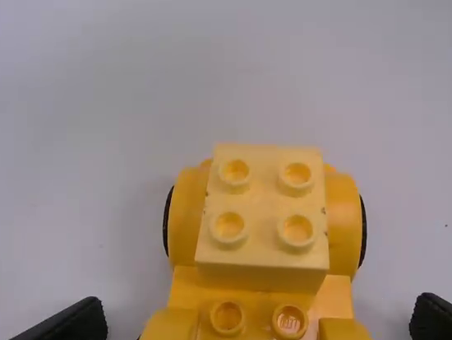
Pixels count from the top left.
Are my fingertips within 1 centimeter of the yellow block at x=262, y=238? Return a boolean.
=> false
